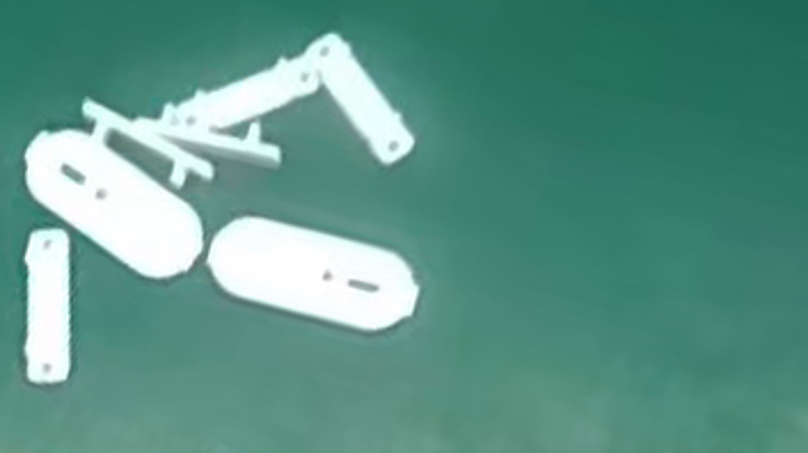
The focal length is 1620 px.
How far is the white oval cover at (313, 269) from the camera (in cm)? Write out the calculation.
Endpoints: (207, 250), (417, 302)
Real size ≈ 5.3 cm
Apparent size = √((417 − 207)² + (302 − 250)²) = 216 px
Distance from the camera = focal length × real size / apparent size = 1620 × 5.3 / 216 = 39.8 cm
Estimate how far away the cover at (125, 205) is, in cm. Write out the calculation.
Endpoints: (29, 145), (194, 265)
Real size ≈ 5.0 cm
Apparent size = √((194 − 29)² + (265 − 145)²) = 204 px
Distance from the camera = focal length × real size / apparent size = 1620 × 5.0 / 204 = 39.7 cm
